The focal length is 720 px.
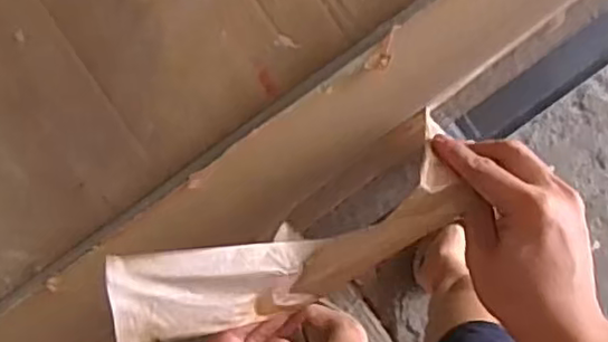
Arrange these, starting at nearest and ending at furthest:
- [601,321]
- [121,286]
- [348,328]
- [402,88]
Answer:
[121,286] → [601,321] → [402,88] → [348,328]

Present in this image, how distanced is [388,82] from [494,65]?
83 mm

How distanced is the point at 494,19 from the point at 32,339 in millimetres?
400

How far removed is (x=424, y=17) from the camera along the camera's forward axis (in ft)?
1.683

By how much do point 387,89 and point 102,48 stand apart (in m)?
0.219

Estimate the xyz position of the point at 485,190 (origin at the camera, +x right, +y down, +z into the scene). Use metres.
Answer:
(0.107, 0.012, 0.428)

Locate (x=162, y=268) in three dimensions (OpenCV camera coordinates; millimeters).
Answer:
(-76, 53, 385)

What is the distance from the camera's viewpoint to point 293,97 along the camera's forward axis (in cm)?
51.6

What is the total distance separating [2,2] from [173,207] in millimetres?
210

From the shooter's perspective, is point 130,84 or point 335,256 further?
point 130,84

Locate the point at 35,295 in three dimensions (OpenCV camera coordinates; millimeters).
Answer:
(-189, 88, 498)

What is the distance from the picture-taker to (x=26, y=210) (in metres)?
0.545

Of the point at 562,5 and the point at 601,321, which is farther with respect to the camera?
the point at 562,5

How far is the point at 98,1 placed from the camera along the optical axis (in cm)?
54.6

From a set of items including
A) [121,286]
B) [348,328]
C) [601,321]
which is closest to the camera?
[121,286]

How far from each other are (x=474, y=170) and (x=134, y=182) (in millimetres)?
260

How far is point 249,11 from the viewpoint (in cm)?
55.3

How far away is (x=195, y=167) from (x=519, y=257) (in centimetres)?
23.2

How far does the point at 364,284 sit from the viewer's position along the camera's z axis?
134.3 cm

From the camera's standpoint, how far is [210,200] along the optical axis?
1.682 feet

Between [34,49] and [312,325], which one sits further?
[312,325]

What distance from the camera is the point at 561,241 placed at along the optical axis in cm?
40.4

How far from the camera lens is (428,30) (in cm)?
51.5
